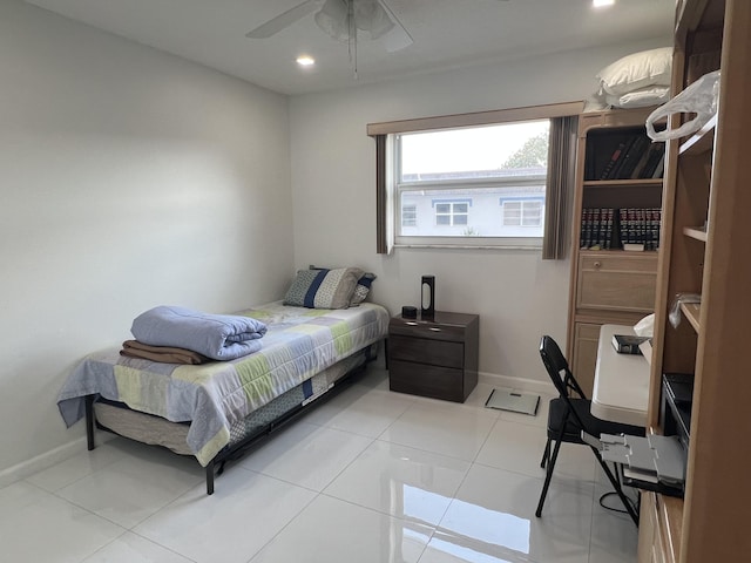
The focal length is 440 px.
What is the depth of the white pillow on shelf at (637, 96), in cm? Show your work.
Opposite edges: (606, 102), (669, 93)
Actual size ≈ 37.2 cm
Apparent size = sqrt((669 - 606)^2 + (102 - 93)^2) = 64 px
Distance = focal length * actual size / apparent size = 440 * 37.2 / 64 = 255.8 cm
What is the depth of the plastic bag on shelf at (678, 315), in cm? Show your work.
Opposite edges: (699, 294), (670, 324)
Actual size ≈ 11.5 cm
Apparent size = sqrt((699 - 670)^2 + (324 - 294)^2) = 42 px
Distance = focal length * actual size / apparent size = 440 * 11.5 / 42 = 120.5 cm
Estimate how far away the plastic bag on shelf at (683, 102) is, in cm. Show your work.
Opposite edges: (646, 135), (720, 83)
Actual size ≈ 20.3 cm
Apparent size = sqrt((720 - 646)^2 + (135 - 83)^2) = 90 px
Distance = focal length * actual size / apparent size = 440 * 20.3 / 90 = 99.2 cm
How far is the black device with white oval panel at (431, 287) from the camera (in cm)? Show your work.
Opposite edges: (428, 275), (428, 320)
Actual size ≈ 36.4 cm
Apparent size = 320 - 275 = 45 px
Distance = focal length * actual size / apparent size = 440 * 36.4 / 45 = 355.9 cm
